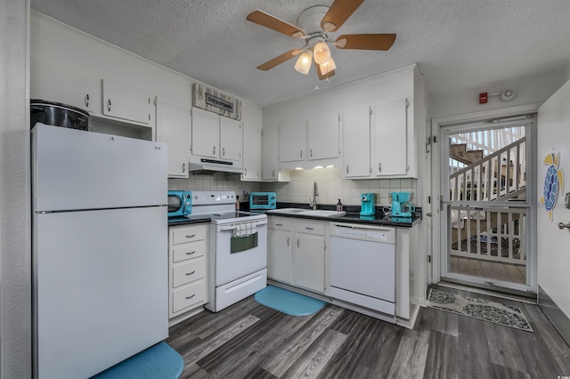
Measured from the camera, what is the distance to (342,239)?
247 cm

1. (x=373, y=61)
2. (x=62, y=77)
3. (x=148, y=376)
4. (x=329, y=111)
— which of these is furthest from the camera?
(x=329, y=111)

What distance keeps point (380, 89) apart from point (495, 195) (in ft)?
6.64

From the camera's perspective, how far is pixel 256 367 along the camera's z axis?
1.67 m

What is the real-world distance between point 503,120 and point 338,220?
2.39 m

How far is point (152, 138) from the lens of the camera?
2.42 metres

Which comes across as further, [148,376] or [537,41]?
[537,41]

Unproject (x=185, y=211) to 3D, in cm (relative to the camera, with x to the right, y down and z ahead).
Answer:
(-104, 23, 253)

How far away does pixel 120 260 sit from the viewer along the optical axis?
67.0 inches

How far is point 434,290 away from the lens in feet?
9.67

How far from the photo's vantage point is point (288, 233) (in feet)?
9.48

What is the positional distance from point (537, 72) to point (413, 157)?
65.8 inches

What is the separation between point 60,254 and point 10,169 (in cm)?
56

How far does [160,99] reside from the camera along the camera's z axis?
2.49m

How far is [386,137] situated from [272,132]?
1.63 m

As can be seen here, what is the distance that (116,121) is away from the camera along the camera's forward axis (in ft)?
7.22

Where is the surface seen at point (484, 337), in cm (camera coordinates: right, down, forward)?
(166, 123, 200)

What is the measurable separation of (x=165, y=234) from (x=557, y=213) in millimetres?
3356

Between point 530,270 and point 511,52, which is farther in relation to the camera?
point 530,270

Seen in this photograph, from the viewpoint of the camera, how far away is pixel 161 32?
1.97m

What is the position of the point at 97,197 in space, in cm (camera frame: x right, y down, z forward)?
(-124, 6, 159)

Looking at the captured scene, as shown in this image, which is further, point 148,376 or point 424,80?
point 424,80

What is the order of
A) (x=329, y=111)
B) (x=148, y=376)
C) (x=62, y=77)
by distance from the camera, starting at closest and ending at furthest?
(x=148, y=376) < (x=62, y=77) < (x=329, y=111)
